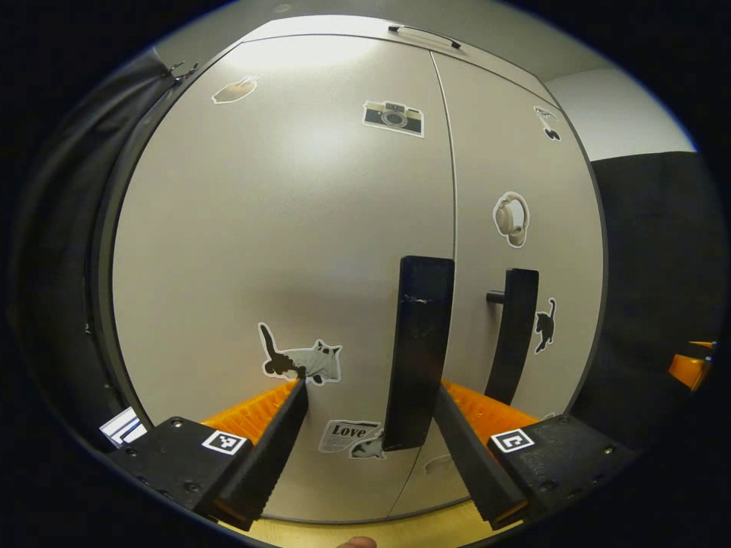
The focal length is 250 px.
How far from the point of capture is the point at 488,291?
5.97 inches

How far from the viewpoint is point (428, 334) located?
0.11 metres

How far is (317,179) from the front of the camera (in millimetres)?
132

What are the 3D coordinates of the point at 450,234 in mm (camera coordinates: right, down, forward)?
(54, -29, 147)

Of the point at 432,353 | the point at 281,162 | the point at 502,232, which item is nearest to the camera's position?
the point at 432,353

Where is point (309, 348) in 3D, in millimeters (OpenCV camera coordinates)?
(-32, 48, 130)

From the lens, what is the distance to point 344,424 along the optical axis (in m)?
0.13

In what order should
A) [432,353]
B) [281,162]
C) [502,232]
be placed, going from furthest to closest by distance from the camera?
[502,232] > [281,162] > [432,353]

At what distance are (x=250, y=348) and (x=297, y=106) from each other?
186mm

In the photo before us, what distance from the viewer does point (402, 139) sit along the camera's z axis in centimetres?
14.2

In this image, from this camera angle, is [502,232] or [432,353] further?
[502,232]

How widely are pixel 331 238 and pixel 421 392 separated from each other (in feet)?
0.34

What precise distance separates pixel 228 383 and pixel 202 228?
111 mm

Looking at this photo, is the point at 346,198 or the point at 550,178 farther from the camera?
the point at 550,178

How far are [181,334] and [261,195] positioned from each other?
11.1cm

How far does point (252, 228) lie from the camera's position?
0.13m

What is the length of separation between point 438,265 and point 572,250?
0.577 feet

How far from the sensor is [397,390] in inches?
4.17

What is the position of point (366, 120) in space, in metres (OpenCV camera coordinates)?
(0.001, -0.121, 0.138)

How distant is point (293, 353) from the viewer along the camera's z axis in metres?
0.13

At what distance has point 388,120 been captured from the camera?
0.14m

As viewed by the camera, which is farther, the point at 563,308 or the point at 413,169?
the point at 563,308

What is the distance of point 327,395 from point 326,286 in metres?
0.08
